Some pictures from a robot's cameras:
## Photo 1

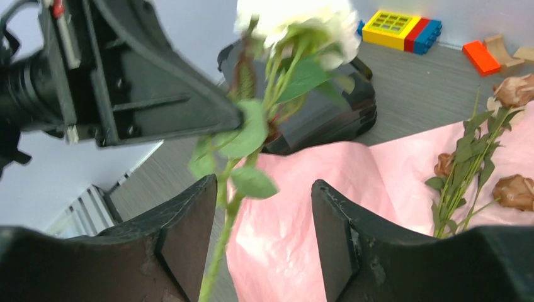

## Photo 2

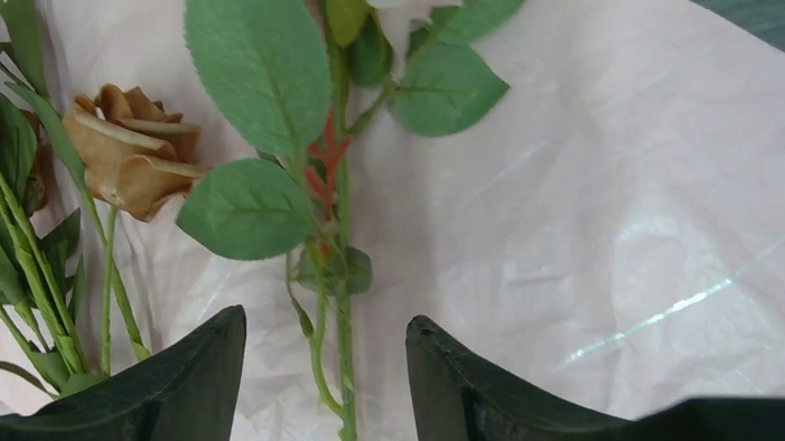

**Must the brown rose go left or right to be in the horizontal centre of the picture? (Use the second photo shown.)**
right

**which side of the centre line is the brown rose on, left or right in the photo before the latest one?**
right

